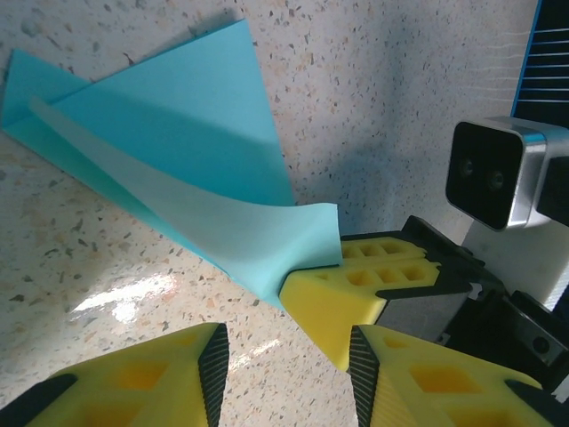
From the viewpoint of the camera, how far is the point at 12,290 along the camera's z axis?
3.26 inches

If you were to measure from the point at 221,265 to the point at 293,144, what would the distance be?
62mm

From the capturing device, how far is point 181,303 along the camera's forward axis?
0.123 m

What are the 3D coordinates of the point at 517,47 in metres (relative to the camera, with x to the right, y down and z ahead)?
(0.322, -0.228, 0.472)

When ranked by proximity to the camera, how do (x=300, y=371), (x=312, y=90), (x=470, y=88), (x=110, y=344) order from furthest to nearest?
(x=470, y=88)
(x=300, y=371)
(x=312, y=90)
(x=110, y=344)

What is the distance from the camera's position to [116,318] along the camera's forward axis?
10.5 centimetres

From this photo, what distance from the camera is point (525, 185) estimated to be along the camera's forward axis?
0.131 meters

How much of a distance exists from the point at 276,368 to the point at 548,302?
12.9cm

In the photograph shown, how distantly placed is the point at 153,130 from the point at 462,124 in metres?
0.132

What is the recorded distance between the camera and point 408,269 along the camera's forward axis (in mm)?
145

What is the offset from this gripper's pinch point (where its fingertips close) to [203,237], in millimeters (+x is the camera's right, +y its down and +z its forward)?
(-29, -26, 25)

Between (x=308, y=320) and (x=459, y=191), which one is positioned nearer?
(x=308, y=320)

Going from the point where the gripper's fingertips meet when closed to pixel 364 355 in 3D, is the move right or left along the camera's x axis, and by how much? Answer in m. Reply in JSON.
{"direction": "right", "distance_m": 0.017}

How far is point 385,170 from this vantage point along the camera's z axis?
0.229 m

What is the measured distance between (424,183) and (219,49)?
23.3cm

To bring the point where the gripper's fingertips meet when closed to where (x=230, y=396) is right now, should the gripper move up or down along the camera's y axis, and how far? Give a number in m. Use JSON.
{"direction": "down", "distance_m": 0.049}

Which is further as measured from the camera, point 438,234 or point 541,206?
point 438,234

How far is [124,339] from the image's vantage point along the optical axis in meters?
0.109

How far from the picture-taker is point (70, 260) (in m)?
0.091

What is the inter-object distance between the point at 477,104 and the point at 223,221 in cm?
36.7

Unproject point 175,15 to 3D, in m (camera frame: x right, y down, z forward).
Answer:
(-0.031, -0.056, 0.098)

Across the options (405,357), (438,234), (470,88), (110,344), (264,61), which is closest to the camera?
(405,357)

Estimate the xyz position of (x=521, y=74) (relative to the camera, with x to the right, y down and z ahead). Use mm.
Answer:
(385, -225, 556)

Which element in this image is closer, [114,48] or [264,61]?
[114,48]

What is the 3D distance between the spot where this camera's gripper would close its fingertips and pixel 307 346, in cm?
11.8

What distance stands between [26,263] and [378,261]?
4.82 inches

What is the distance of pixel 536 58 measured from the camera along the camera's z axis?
22.73 inches
